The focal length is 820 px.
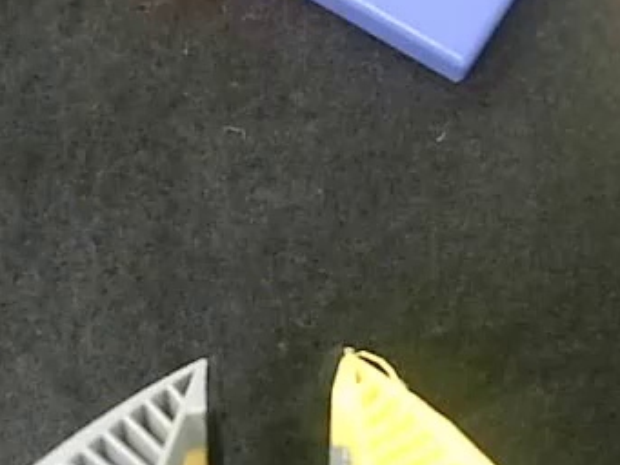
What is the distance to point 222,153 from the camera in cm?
13.9

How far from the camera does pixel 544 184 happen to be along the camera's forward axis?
0.14 metres

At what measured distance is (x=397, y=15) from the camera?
5.26 inches

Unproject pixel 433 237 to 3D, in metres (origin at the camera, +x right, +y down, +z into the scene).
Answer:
(0.020, 0.001, 0.136)

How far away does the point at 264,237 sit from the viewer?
0.449 ft

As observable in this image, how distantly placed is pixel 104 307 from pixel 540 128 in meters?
0.08

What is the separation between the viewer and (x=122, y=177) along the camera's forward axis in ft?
0.46

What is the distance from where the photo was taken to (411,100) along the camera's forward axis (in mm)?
139

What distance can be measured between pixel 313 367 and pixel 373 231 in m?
0.02

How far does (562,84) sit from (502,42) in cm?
1.2

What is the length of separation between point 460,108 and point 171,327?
60mm

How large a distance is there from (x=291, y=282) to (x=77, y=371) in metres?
0.04

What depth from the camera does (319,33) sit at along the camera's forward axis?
141 millimetres

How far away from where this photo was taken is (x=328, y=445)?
0.13m

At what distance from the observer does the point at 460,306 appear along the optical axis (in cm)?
13.4

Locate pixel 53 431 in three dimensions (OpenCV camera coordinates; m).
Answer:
(-0.043, 0.033, 0.134)

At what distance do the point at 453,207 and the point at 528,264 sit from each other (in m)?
0.01

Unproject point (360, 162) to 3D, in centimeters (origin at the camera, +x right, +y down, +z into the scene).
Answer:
(0.8, -1.2, 13.8)
